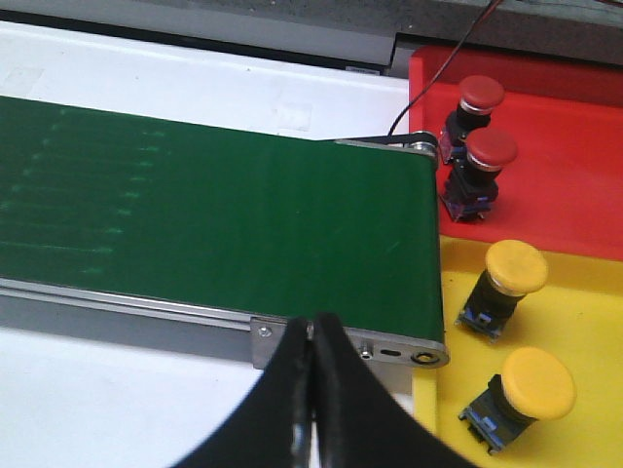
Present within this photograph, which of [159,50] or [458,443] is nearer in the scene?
[458,443]

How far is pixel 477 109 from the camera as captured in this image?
1.294 ft

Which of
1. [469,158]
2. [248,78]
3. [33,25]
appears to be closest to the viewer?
[469,158]

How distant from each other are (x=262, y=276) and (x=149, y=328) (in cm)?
10.4

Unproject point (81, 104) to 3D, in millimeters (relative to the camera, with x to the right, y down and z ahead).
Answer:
(-223, -116, 475)

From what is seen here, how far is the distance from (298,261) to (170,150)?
0.424 feet

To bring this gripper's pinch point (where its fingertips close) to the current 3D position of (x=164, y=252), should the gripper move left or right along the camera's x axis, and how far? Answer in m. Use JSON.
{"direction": "left", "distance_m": 0.091}

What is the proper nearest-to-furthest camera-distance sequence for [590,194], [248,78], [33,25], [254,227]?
1. [254,227]
2. [590,194]
3. [248,78]
4. [33,25]

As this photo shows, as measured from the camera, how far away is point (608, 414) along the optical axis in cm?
31.4

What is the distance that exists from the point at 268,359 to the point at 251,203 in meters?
0.102

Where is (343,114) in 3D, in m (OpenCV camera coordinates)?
(0.036, -0.111, 0.491)

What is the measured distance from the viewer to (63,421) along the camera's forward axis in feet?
0.971

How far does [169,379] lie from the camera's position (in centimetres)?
31.5

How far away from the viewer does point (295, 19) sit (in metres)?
0.492

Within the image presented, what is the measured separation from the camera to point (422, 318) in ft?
0.904

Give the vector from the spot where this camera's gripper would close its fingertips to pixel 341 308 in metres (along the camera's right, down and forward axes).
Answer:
(0.016, 0.017, 0.160)

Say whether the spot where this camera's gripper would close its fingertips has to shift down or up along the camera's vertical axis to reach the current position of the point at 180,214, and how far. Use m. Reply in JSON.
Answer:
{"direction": "up", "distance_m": 0.037}

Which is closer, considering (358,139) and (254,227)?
(254,227)

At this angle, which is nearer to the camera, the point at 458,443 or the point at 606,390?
the point at 458,443

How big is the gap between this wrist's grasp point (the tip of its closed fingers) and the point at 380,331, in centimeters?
16.0

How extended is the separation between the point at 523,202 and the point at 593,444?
19.9 centimetres

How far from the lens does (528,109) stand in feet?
1.651

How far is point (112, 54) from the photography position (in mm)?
527

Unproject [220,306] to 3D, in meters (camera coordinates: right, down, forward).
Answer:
(-0.050, 0.047, 0.272)

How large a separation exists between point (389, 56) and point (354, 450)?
511 mm

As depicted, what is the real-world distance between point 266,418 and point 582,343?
343 mm

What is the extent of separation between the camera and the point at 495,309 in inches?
12.27
